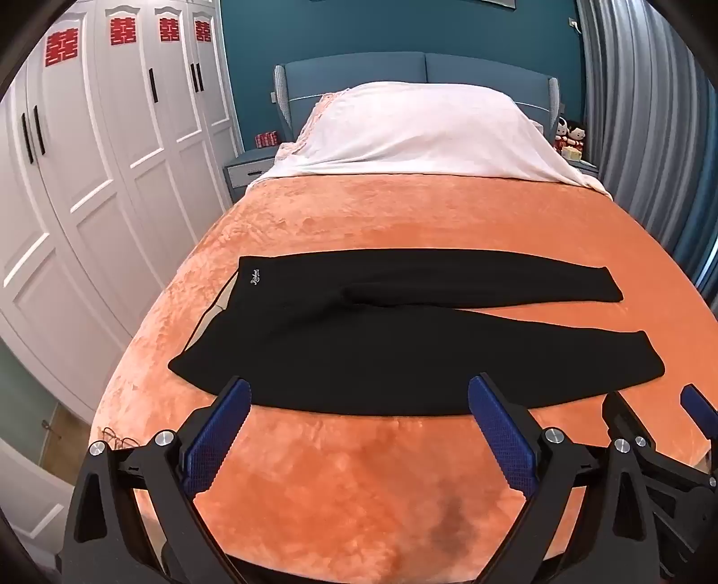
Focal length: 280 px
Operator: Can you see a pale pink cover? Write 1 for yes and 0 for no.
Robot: 1
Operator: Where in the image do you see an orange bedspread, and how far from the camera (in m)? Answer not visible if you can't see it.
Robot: (359, 485), 0.284 m
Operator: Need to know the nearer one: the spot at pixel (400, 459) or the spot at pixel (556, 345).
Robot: The spot at pixel (400, 459)
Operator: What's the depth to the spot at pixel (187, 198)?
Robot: 1.377 m
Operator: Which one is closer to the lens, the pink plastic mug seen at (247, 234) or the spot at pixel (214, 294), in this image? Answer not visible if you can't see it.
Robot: not visible
